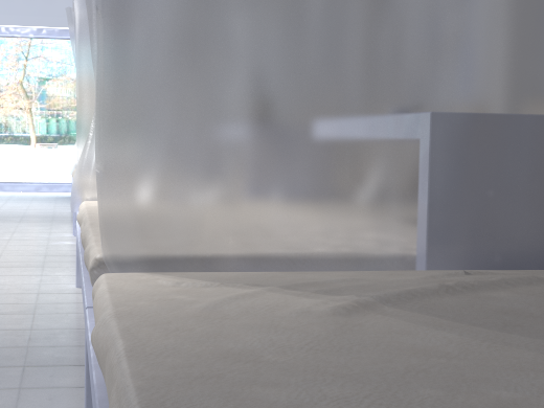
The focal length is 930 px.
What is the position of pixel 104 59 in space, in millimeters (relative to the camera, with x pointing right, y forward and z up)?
(-365, 2000, 315)

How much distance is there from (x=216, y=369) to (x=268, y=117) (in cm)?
103

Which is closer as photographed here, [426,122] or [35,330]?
[426,122]

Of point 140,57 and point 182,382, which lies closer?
point 182,382

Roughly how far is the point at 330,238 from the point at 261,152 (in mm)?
265

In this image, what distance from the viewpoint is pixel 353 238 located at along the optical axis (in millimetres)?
2155

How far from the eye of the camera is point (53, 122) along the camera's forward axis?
1285 centimetres

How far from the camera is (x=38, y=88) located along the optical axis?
41.9 ft

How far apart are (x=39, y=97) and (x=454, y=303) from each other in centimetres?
1188

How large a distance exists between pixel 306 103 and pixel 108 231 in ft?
1.72

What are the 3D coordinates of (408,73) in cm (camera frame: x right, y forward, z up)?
(32, 217, 30)

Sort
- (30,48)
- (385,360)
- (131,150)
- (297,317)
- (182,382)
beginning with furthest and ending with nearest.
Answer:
1. (30,48)
2. (131,150)
3. (297,317)
4. (385,360)
5. (182,382)

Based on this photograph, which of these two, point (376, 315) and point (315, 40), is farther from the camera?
point (315, 40)

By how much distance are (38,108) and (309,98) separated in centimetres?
1127

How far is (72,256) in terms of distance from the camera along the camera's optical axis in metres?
5.21

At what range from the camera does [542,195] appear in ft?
7.31

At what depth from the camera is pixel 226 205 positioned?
2.07 metres

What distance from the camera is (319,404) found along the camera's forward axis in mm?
968

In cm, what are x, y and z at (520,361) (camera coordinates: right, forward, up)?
(31, 119, -20)

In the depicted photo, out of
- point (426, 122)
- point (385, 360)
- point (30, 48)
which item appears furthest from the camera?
point (30, 48)

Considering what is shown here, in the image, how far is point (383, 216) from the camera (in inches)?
84.7

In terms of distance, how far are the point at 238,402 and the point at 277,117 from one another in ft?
3.83

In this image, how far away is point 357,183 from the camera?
2136mm
